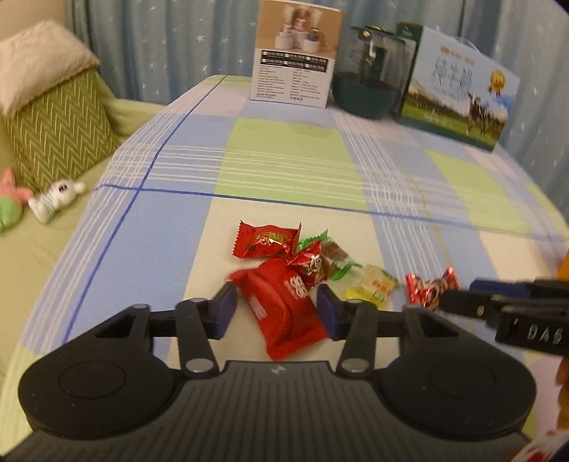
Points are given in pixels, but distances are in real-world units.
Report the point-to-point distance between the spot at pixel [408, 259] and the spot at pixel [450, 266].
4.8 cm
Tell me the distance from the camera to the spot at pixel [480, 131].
42.5 cm
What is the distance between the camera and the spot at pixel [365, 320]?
8.6 cm
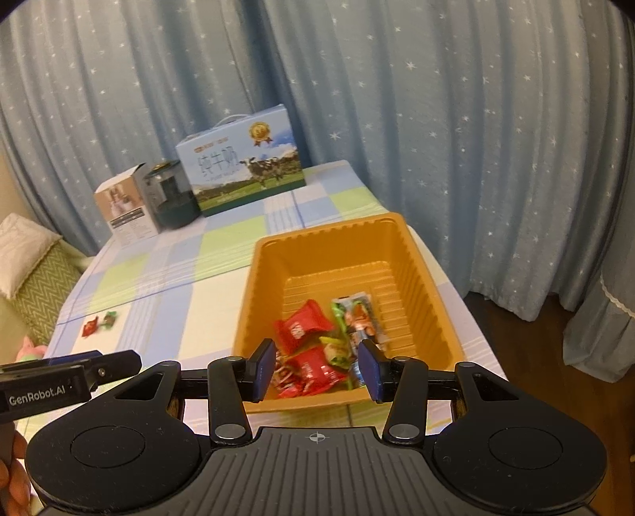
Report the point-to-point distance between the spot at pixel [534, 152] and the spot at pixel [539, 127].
9.0 cm
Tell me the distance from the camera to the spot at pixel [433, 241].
100.5 cm
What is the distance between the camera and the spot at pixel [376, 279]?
42.3 cm
